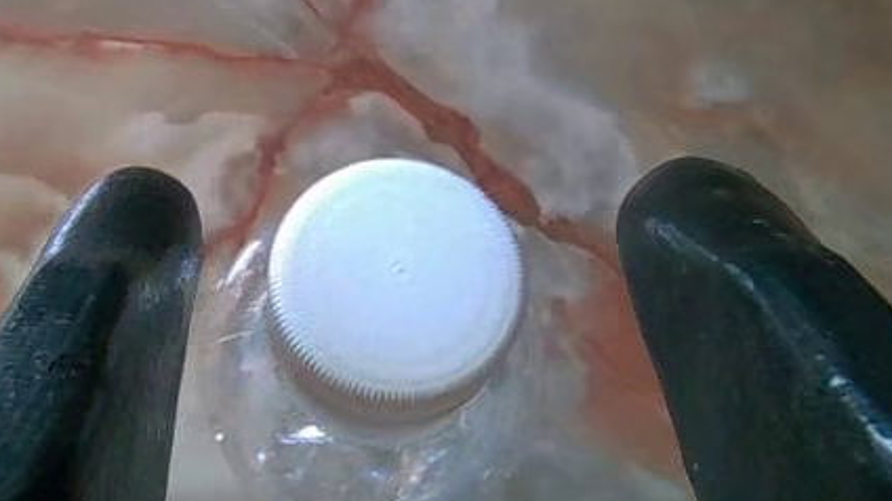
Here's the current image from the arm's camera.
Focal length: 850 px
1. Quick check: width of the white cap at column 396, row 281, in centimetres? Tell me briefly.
Maybe 2.9 cm.
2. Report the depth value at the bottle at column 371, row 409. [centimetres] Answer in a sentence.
I'd estimate 9.2 cm.
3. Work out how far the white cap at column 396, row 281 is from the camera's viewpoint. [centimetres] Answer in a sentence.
It's 9.4 cm away.
